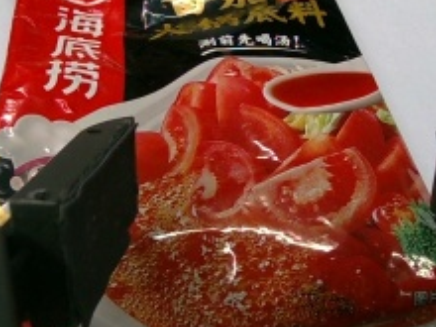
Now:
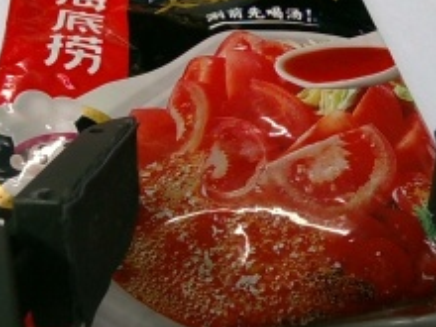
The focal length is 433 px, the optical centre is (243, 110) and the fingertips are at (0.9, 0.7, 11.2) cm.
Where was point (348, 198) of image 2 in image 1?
[330, 218]
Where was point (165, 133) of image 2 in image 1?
[158, 156]
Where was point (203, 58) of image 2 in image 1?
[195, 83]
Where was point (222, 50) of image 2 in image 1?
[214, 76]
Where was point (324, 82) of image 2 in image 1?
[309, 106]
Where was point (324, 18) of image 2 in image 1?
[310, 45]
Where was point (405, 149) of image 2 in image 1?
[385, 171]
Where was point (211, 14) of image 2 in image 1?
[203, 41]
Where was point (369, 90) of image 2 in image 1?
[353, 114]
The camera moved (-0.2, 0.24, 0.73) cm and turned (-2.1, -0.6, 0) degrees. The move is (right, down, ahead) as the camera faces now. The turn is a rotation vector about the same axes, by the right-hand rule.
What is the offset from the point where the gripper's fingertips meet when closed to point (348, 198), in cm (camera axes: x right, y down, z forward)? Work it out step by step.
In image 1: (330, 218)
Lens distortion: small
Without the rotation = (330, 218) rotated by (2.1, 0.6, 0) degrees = (334, 202)
Disparity in x = 334 − 348 = -14 px
Pixels from centre = 334 − 243 = 91 px
Depth = (focal length × move right − pixels from centre × move ahead) / disparity = (433 × (-0.2) − 91 × 0.73) / (-14) = (-86.6 − 66.43) / (-14) = -153.03 / (-14) = 10.9 cm
Right of the camera = (x − centre x) × depth / focal length = (348 − 243) × 10.9 / 433 = 2.6 cm
Down from the camera = (y − centre y) × depth / focal length = (198 − 110) × 10.9 / 433 = 2.2 cm
Offset = (right, down, depth) − fingertips = (2.6, 2.2, 10.9) − (0.9, 0.7, 11.2) = (1.7, 1.5, -0.3) cm
Between the fingers? maybe
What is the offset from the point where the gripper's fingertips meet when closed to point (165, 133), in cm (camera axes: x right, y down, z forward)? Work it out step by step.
In image 1: (158, 156)
Lens distortion: small
Without the rotation = (158, 156) rotated by (2.1, 0.6, 0) degrees = (163, 140)
Disparity in y = 140 − 133 = 7 px, too small to triangulate
Depth by eye ≈ 12.4 cm
Right of the camera = (x − centre x) × depth / focal length = (165 − 243) × 12.4 / 433 = -2.2 cm
Down from the camera = (y − centre y) × depth / focal length = (133 − 110) × 12.4 / 433 = 0.7 cm
Offset = (right, down, depth) − fingertips = (-2.2, 0.7, 12.4) − (0.9, 0.7, 11.2) = (-3.1, 0.0, 1.2) cm
Between the fingers? maybe
